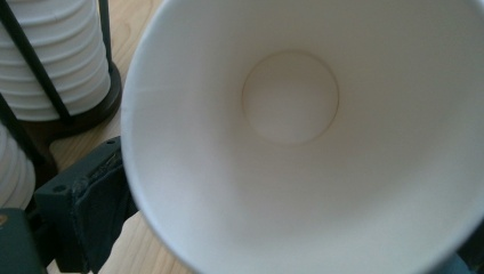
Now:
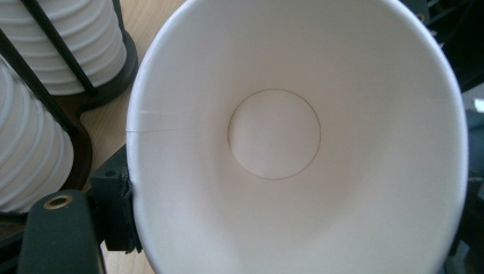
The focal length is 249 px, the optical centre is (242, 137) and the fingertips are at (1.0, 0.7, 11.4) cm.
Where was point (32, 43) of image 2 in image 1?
[7, 67]
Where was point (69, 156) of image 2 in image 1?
[29, 188]
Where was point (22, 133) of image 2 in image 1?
out of view
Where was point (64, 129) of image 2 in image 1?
[28, 157]
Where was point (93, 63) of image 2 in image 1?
[72, 91]
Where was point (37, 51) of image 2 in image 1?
[11, 75]
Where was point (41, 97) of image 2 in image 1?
[7, 123]
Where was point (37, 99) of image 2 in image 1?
[2, 125]
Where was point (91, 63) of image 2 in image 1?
[71, 91]
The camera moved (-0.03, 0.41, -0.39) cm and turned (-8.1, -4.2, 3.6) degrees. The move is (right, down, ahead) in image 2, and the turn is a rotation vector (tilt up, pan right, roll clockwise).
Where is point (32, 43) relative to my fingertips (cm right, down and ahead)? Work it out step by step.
In image 1: (7, 67)
Lens distortion: small
Without the rotation = (7, 67) rotated by (8.1, 4.2, -3.6) degrees = (25, 48)
Disparity in x = 25 - 32 = -7 px, too small to triangulate
Depth ≈ 15.0 cm
Right of the camera ≈ -12.8 cm
Down from the camera ≈ -5.7 cm
Offset = (right, down, depth) - fingertips = (-12.8, -5.7, 15.0) - (1.0, 0.7, 11.4) = (-13.8, -6.4, 3.6) cm
Between the fingers? no
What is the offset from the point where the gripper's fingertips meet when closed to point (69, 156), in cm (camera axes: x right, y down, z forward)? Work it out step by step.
In image 1: (29, 188)
Lens distortion: small
Without the rotation = (29, 188) rotated by (8.1, 4.2, -3.6) degrees = (65, 162)
Disparity in y = 162 - 156 = 6 px, too small to triangulate
Depth ≈ 17.3 cm
Right of the camera ≈ -12.2 cm
Down from the camera ≈ 1.4 cm
Offset = (right, down, depth) - fingertips = (-12.2, 1.4, 17.3) - (1.0, 0.7, 11.4) = (-13.2, 0.7, 5.9) cm
Between the fingers? no
